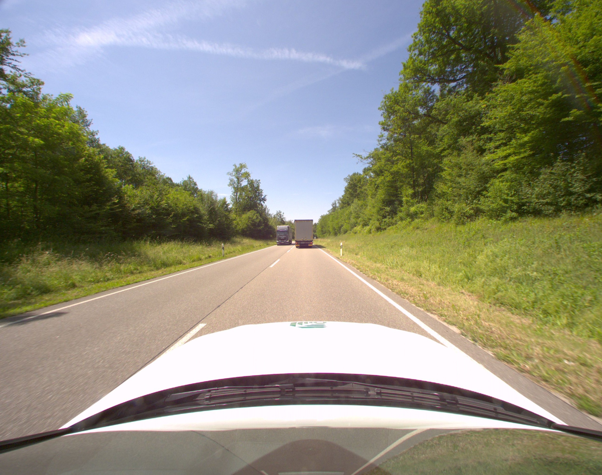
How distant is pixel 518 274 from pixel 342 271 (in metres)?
5.64

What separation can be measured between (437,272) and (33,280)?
42.9ft

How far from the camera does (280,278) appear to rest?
8336mm

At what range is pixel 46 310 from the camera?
5.12 metres

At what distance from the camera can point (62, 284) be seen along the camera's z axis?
7597mm

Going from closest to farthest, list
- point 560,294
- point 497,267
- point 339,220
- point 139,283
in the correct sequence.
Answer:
1. point 560,294
2. point 497,267
3. point 139,283
4. point 339,220

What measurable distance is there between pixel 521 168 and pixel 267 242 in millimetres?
44210

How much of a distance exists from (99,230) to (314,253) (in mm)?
15810

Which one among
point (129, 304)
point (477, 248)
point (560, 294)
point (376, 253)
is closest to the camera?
point (560, 294)

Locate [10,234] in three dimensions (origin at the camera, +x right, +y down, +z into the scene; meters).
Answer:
(-14.64, -0.08, 11.20)

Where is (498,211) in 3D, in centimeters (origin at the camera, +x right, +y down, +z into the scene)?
(990, -124, 1155)

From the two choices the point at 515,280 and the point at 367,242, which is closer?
the point at 515,280

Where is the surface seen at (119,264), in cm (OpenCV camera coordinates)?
(-851, 130, 1031)

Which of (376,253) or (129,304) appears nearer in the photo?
(129,304)

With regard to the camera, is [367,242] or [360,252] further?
[367,242]

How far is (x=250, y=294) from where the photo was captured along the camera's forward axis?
6.03m

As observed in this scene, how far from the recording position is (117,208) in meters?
16.5

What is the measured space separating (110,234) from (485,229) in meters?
22.6

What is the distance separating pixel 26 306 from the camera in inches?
209

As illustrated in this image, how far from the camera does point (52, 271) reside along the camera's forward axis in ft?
28.5

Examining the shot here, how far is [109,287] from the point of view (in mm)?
7273

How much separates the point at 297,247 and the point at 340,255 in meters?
15.3

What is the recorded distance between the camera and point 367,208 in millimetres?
41644
